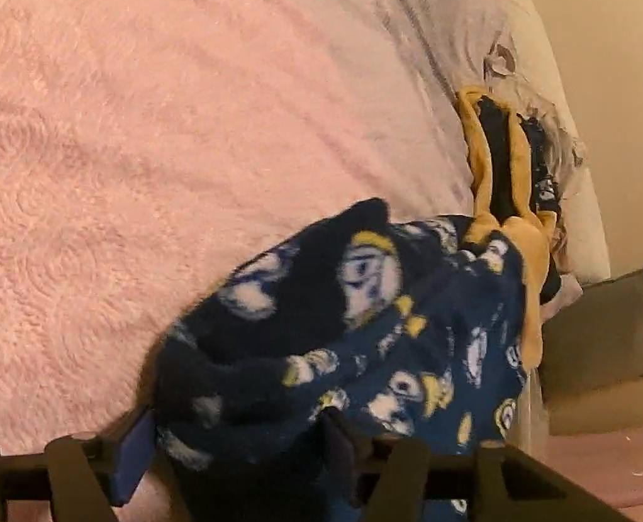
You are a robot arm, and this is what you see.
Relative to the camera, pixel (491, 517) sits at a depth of 6.4 centimeters.
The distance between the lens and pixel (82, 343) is 13.9 centimeters.
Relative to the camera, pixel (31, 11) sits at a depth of 14.2 centimeters.
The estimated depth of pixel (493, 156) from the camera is 73.3 centimeters.
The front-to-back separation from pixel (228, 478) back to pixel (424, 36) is 51.2 centimeters.
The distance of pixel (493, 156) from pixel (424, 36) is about 22.1 centimeters.
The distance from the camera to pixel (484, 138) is 70.5 centimeters.
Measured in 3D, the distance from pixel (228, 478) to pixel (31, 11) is 19.5 centimeters.
